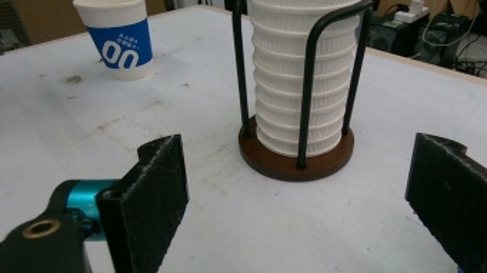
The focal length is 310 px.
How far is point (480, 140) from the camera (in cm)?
29.5
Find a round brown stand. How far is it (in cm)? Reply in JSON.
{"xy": [276, 166], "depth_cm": 25.4}
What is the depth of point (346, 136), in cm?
28.4
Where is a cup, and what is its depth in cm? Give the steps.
Location: (113, 16)
Edge pixels: (93, 41), (148, 32)
Size in pixels = sqrt((148 - 93)^2 + (41 - 32)^2) = 56 px
True size ≈ 6.5 cm
Depth = focal length * true size / size in pixels = 310 * 6.5 / 56 = 36.0 cm
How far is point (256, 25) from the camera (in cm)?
21.2
